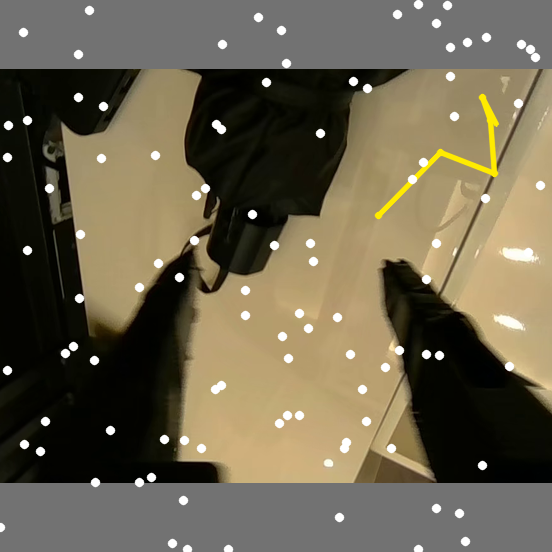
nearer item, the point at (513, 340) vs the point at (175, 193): the point at (175, 193)
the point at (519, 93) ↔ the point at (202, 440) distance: 34 cm
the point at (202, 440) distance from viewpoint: 36 cm
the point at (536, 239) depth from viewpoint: 28 cm
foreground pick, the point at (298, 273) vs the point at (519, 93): the point at (519, 93)
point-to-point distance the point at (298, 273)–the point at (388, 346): 7 cm
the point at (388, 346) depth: 25 cm
